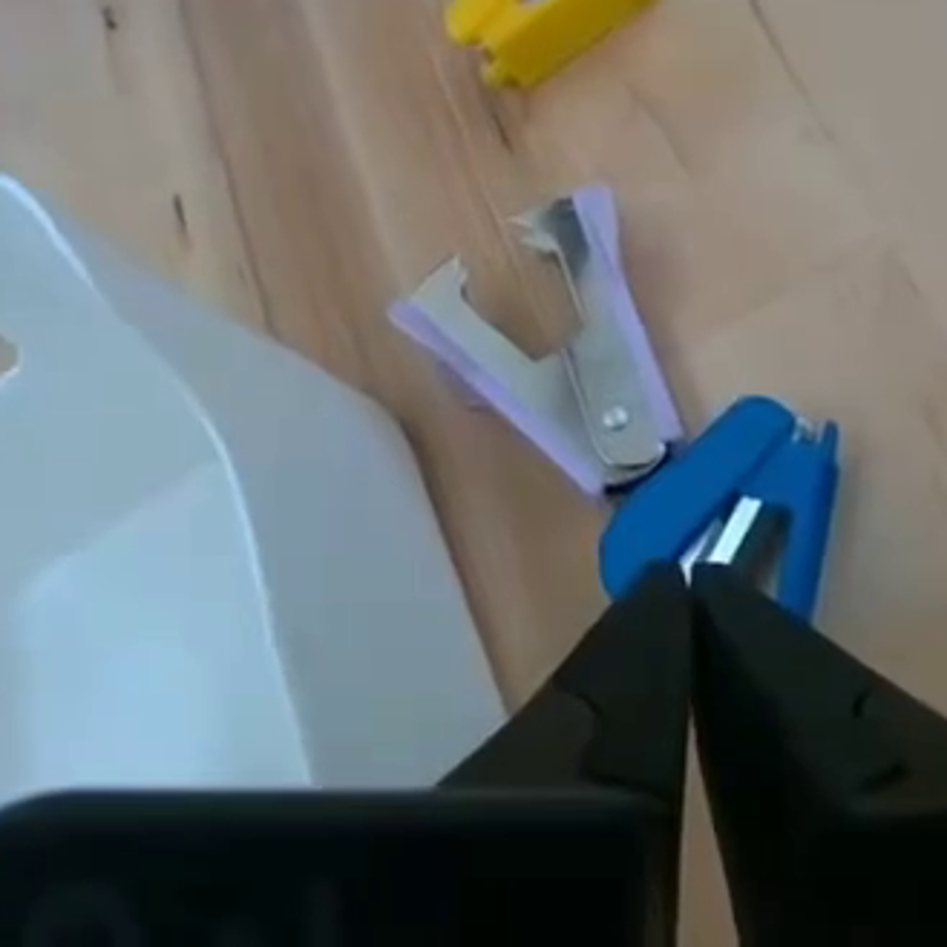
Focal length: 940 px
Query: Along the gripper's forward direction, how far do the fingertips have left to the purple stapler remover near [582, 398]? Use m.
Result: 0.052 metres
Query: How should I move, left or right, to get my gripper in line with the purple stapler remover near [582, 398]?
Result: Left
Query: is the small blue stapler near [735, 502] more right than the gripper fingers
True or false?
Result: True
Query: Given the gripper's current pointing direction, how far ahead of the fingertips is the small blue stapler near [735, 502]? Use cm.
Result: 3.7 centimetres
